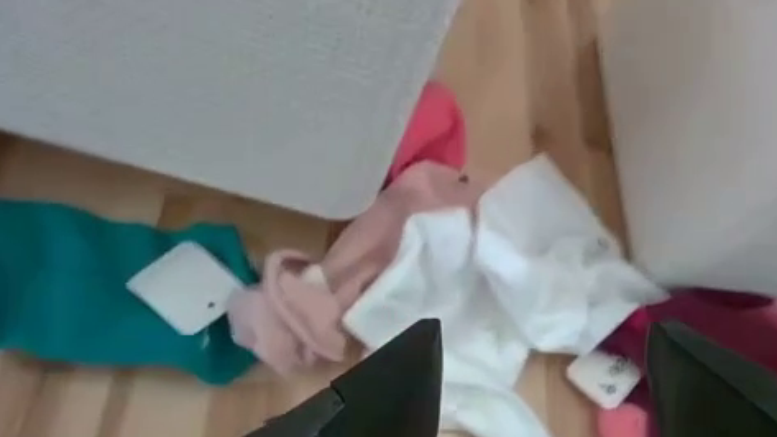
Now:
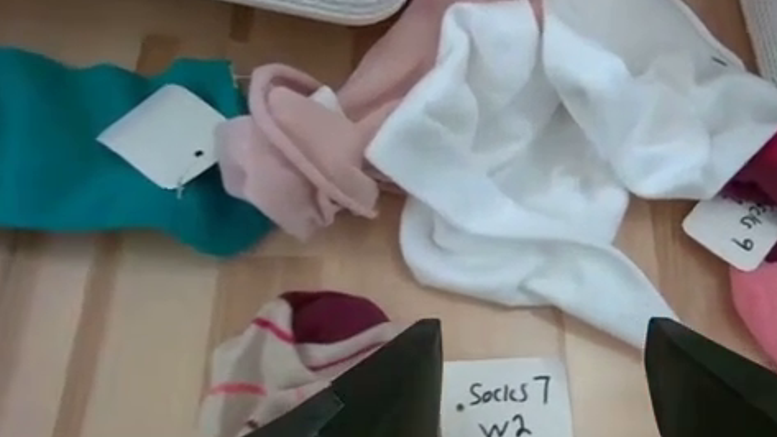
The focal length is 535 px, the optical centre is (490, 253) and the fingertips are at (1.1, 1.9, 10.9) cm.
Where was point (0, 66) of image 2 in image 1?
[52, 220]
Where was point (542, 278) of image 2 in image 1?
[463, 411]
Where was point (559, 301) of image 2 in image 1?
[473, 429]
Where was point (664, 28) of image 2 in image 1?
[564, 217]
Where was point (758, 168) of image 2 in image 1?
[621, 334]
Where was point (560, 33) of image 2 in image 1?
[489, 237]
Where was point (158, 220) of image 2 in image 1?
[176, 360]
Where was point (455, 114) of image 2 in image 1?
[410, 292]
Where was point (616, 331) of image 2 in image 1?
out of view
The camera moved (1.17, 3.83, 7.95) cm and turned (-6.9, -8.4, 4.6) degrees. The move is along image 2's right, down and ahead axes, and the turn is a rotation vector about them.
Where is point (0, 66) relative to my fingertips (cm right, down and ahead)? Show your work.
Same point in image 1: (52, 220)
Lens distortion: small
Without the rotation = (52, 220) rotated by (6.9, 8.4, -4.6) degrees = (163, 190)
Parallax in x = 163 - 0 = 163 px
Pixels from centre = 163 - 490 = -327 px
Depth = (focal length · move right - pixels from centre · move ahead) / parallax = (535 · 1.17 - (-327) · 7.95) / 163 = (625.95 - (-2599.65)) / 163 = 3225.6 / 163 = 19.8 cm
Right of the camera ≈ -18.4 cm
Down from the camera ≈ -7.0 cm
From the fingertips = (right, down, depth) - fingertips = (-18.4, -7.0, 19.8) - (1.1, 1.9, 10.9) = (-19.5, -8.9, 8.9) cm
Between the fingers? no
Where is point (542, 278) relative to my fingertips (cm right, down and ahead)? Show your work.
Same point in image 1: (463, 411)
Lens distortion: small
Without the rotation = (463, 411) rotated by (6.9, 8.4, -4.6) degrees = (551, 342)
Parallax in y = 342 - 278 = 64 px
Pixels from centre = 342 - 253 = 89 px
Depth = (focal length · move down - pixels from centre · move ahead) / parallax = (535 · 3.83 - 89 · 7.95) / 64 = (2049.05 - 707.55) / 64 = 1341.5 / 64 = 21.0 cm
Right of the camera = (x - centre x) · depth / focal length = (542 - 490) · 21.0 / 535 = 2.0 cm
Down from the camera = (y - centre y) · depth / focal length = (278 - 253) · 21.0 / 535 = 1.0 cm
From the fingertips = (right, down, depth) - fingertips = (2.0, 1.0, 21.0) - (1.1, 1.9, 10.9) = (0.9, -0.9, 10.1) cm
Between the fingers? no
